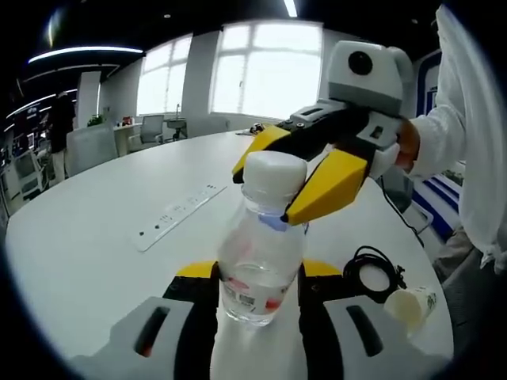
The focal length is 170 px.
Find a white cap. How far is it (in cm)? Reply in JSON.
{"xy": [273, 174], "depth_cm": 7.2}
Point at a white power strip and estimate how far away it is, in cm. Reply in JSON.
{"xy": [178, 211], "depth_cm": 31.4}
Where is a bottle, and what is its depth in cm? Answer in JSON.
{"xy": [261, 251], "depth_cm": 8.1}
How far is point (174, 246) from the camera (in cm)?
22.9
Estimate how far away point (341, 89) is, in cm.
12.1
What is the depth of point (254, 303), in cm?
9.4
